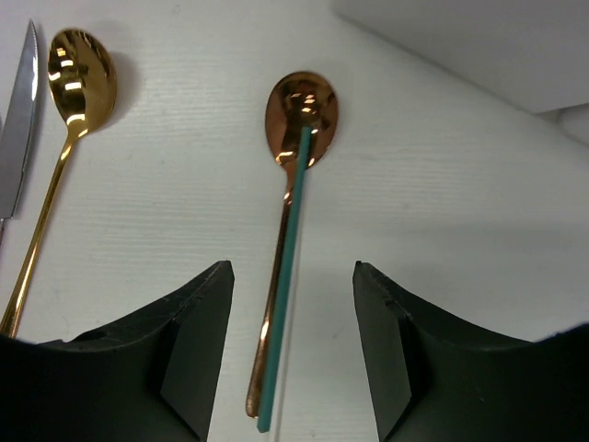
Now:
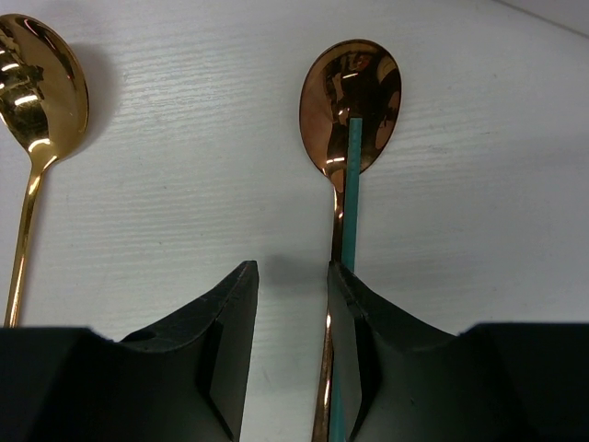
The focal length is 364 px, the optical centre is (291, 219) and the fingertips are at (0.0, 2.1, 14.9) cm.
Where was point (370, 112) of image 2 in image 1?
[311, 122]
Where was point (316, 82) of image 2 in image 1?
[275, 98]
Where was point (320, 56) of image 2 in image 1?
[281, 80]
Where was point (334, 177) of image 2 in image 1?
[286, 167]
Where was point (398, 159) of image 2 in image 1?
[338, 162]
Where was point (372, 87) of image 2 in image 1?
[312, 104]
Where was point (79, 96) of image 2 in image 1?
[110, 88]
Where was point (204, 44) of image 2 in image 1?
[205, 62]
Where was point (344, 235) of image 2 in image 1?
[290, 216]
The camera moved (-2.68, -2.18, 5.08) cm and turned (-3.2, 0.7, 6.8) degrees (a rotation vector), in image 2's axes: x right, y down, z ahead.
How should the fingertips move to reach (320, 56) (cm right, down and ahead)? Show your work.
Match in image 1: (281, 80)
Lens distortion: small
With the camera's turn undone = (281, 80) rotated by (3.2, -0.7, -6.8) degrees = (258, 59)
Disparity in x = 258 - 320 = -62 px
Pixels from centre = 258 - 291 = -33 px
Depth = (focal length × move right - pixels from centre × move ahead) / disparity = (364 × (-2.68) - (-33) × 5.08) / (-62) = (-975.52 - (-167.64)) / (-62) = -807.88 / (-62) = 13.0 cm
Right of the camera = (x - centre x) × depth / focal length = (320 - 291) × 13.0 / 364 = 1.0 cm
Down from the camera = (y - centre y) × depth / focal length = (56 - 219) × 13.0 / 364 = -5.8 cm
Offset = (right, down, depth) - fingertips = (1.0, -5.8, 13.0) - (0.0, 2.1, 14.9) = (1.0, -7.9, -1.9) cm
Between the fingers? no
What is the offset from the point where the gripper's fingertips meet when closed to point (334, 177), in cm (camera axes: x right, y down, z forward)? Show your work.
Match in image 1: (286, 167)
Lens distortion: small
With the camera's turn undone = (286, 167) rotated by (3.2, -0.7, -6.8) degrees = (274, 147)
Disparity in x = 274 - 334 = -60 px
Pixels from centre = 274 - 291 = -17 px
Depth = (focal length × move right - pixels from centre × move ahead) / disparity = (364 × (-2.68) - (-17) × 5.08) / (-60) = (-975.52 - (-86.36)) / (-60) = -889.16 / (-60) = 14.8 cm
Right of the camera = (x - centre x) × depth / focal length = (334 - 291) × 14.8 / 364 = 1.7 cm
Down from the camera = (y - centre y) × depth / focal length = (177 - 219) × 14.8 / 364 = -1.7 cm
Offset = (right, down, depth) - fingertips = (1.7, -1.7, 14.8) - (0.0, 2.1, 14.9) = (1.7, -3.8, -0.1) cm
Between the fingers? no
